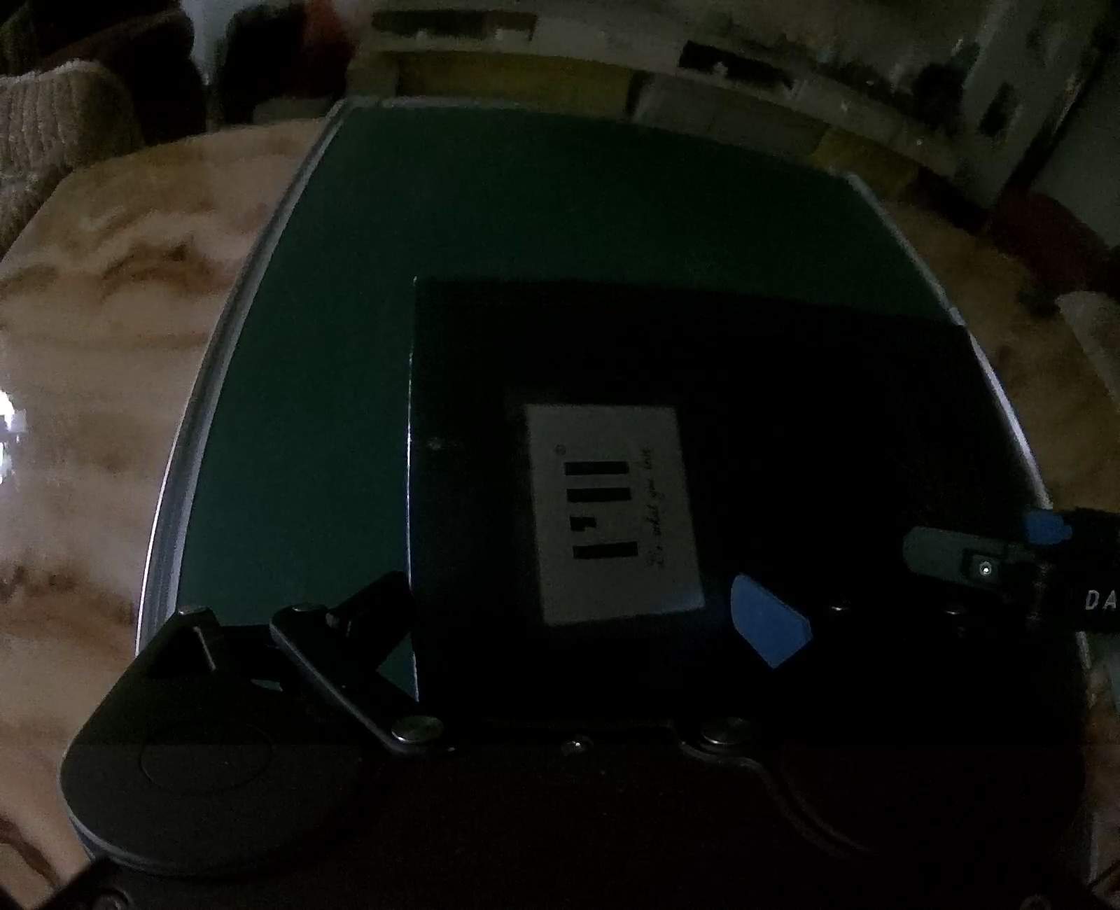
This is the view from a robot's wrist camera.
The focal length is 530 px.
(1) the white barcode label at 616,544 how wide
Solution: 0.046m
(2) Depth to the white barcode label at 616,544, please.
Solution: 0.143m
